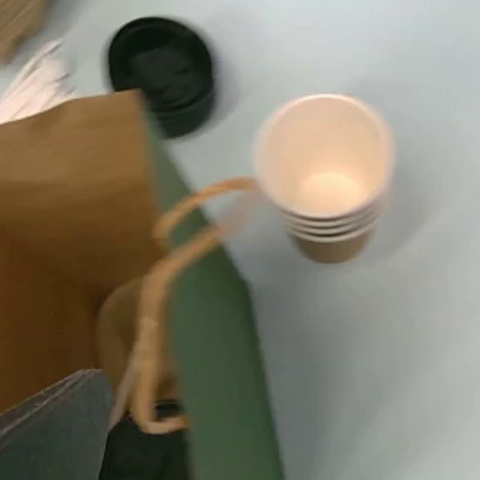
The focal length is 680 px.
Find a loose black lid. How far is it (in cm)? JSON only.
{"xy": [160, 66], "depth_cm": 57.2}
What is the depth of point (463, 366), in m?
0.513
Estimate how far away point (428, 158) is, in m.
0.569
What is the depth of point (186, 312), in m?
0.289
